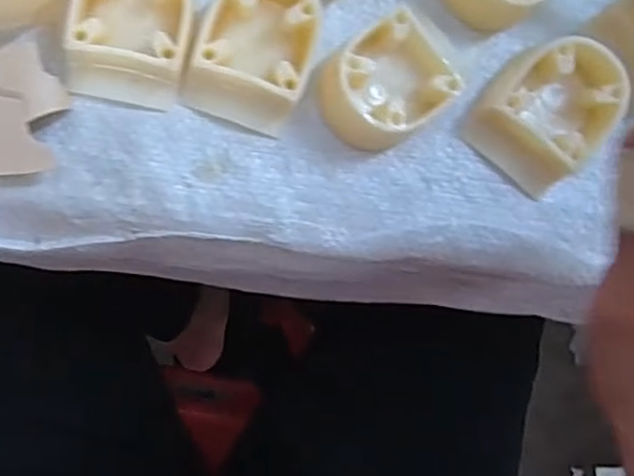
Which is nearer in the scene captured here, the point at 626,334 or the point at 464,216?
the point at 626,334

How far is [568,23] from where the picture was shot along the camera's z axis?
0.30 meters

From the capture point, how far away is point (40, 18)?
244mm

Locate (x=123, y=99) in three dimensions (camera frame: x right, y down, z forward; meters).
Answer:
(-0.078, -0.056, 0.252)

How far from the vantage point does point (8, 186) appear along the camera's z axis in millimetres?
243

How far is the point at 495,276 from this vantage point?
0.30 m

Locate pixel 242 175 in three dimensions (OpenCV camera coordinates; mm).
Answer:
(-31, -26, 266)

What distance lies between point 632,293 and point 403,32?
12.7cm

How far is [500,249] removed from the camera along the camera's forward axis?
289 mm

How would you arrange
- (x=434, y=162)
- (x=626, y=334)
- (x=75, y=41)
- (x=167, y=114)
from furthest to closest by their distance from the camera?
1. (x=434, y=162)
2. (x=167, y=114)
3. (x=75, y=41)
4. (x=626, y=334)

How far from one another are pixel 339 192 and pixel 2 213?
0.14 meters

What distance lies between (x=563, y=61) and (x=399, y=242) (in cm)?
9.9

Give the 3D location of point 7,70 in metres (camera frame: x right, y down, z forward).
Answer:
(-0.118, -0.064, 0.231)

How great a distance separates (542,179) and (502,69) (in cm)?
5.0

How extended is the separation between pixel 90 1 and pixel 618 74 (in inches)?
8.45

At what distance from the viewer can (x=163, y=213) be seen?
25.9 centimetres

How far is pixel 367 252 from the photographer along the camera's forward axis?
279 mm

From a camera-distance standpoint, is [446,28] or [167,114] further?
[446,28]

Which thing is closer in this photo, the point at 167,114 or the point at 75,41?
the point at 75,41

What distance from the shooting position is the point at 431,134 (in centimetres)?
28.4

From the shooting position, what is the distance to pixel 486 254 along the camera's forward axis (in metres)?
0.29

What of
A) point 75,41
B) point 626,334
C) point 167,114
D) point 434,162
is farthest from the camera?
point 434,162

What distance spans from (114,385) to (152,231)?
0.14 metres
